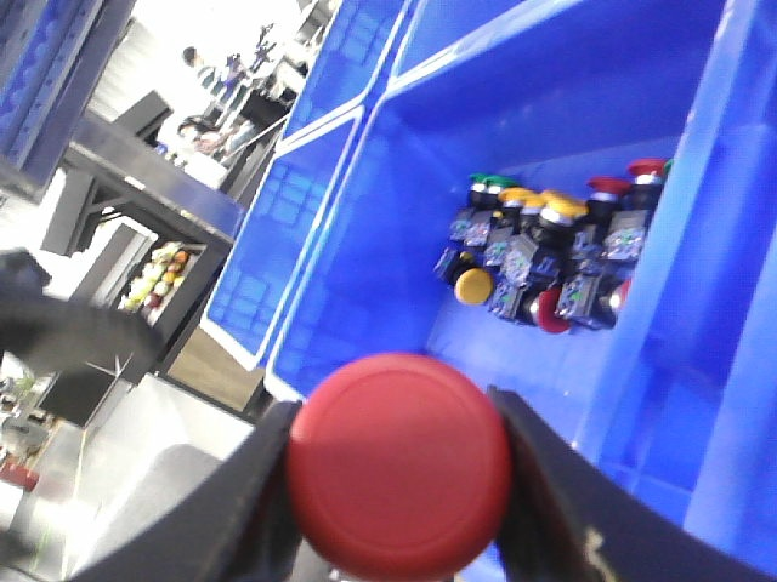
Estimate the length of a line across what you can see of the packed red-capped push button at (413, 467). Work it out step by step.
Real span ≈ 3.5 cm
Edge pixels: (287, 467), (510, 467)
Span in pixels = 510 - 287 = 223 px
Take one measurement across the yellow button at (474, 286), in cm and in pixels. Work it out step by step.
Real span ≈ 3.9 cm
Edge pixels: (460, 301), (488, 273)
Span in pixels = √((488 - 460)² + (301 - 273)²) = 40 px
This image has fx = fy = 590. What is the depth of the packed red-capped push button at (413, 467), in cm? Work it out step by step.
Depth = focal length · real span / span in pixels = 590 · 3.5 / 223 = 9.3 cm
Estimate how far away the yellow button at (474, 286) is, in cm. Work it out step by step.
Depth = focal length · real span / span in pixels = 590 · 3.9 / 40 = 57.5 cm
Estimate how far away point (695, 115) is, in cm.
26.7
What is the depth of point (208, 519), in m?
0.07
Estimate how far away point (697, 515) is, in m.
0.19
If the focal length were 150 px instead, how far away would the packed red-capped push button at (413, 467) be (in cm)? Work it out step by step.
Depth = focal length · real span / span in pixels = 150 · 3.5 / 223 = 2.4 cm
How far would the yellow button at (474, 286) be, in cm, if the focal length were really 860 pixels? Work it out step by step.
Depth = focal length · real span / span in pixels = 860 · 3.9 / 40 = 83.8 cm
